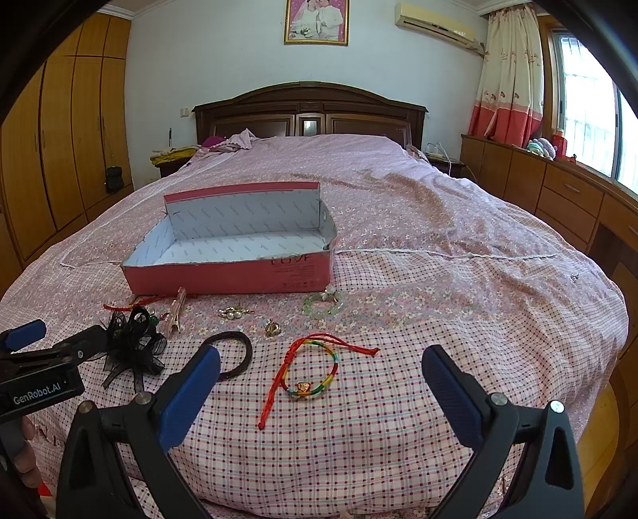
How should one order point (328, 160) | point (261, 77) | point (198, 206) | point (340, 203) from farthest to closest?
1. point (261, 77)
2. point (328, 160)
3. point (340, 203)
4. point (198, 206)

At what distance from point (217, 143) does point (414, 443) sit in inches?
75.09

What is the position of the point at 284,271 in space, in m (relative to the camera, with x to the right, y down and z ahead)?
(-0.037, -0.006, 0.258)

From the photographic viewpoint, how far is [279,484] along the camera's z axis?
0.384ft

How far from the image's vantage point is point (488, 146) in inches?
59.53

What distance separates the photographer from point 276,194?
36.4cm

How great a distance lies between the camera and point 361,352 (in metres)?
0.192

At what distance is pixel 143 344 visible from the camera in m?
0.186

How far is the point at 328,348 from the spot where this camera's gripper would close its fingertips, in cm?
7.0

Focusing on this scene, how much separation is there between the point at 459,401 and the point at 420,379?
111mm

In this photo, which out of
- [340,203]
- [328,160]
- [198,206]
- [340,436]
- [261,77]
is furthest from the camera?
[261,77]

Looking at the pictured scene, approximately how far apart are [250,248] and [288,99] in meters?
1.951

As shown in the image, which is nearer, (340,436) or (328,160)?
(340,436)

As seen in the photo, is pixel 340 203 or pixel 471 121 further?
pixel 471 121

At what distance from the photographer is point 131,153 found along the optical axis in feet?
5.745

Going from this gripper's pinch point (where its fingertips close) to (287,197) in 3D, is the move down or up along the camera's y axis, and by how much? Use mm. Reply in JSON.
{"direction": "up", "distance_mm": 162}

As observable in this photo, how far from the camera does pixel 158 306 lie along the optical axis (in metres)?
0.251

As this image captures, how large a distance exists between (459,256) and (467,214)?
0.220 metres

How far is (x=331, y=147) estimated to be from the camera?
143.3cm

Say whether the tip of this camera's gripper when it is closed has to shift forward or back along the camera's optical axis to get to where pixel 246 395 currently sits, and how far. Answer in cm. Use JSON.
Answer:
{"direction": "forward", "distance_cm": 3.8}

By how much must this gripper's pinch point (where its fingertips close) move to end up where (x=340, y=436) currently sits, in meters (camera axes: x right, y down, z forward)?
(0.013, 0.072, 0.012)

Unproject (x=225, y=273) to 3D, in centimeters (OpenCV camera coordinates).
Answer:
(-10.1, -0.4, 25.1)

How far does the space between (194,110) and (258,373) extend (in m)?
2.374

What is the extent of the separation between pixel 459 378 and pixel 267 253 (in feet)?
0.988

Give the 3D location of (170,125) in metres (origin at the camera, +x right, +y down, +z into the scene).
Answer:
(-1.418, -1.439, 1.669)

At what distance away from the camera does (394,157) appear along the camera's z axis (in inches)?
48.88
